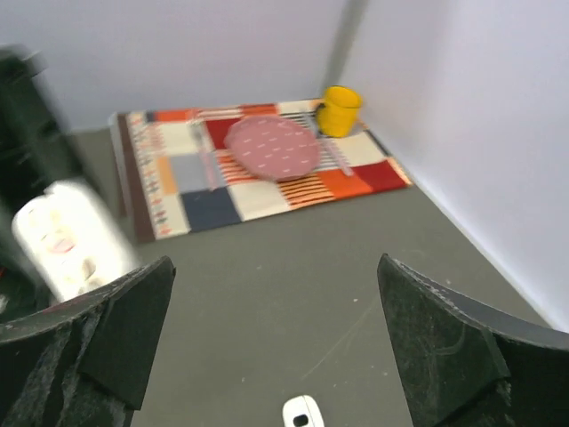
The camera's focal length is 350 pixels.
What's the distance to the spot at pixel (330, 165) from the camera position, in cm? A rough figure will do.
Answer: 74 centimetres.
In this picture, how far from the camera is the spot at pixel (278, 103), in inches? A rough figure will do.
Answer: Maybe 33 inches.
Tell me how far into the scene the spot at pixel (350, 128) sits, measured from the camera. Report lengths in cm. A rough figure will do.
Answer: It's about 81 centimetres away.
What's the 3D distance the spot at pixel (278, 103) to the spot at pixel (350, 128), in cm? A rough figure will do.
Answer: They're about 18 centimetres apart.
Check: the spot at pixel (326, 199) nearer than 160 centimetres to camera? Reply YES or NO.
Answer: YES
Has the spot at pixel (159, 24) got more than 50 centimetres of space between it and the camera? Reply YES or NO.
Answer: YES
